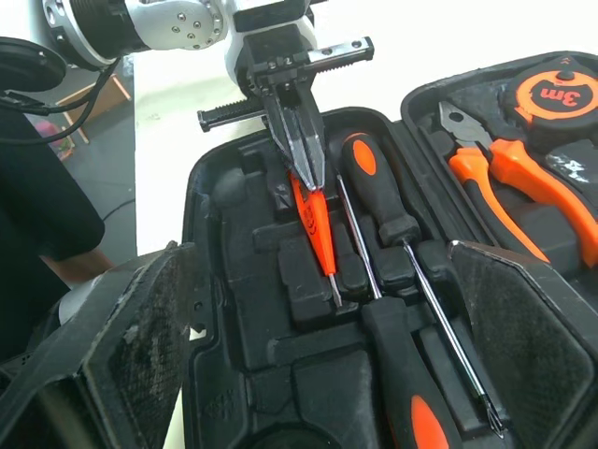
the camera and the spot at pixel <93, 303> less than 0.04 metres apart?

No.

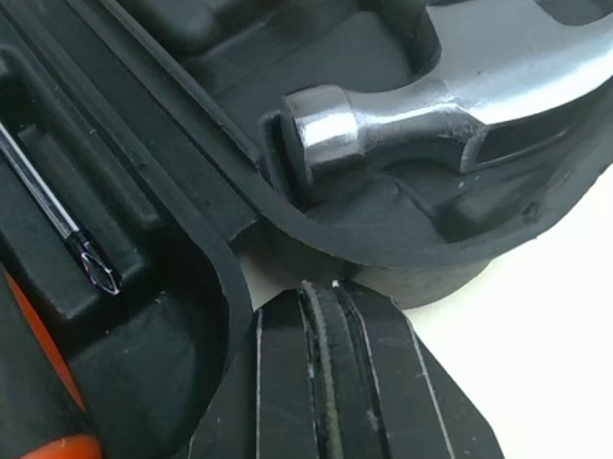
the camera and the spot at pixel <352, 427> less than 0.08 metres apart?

Yes.

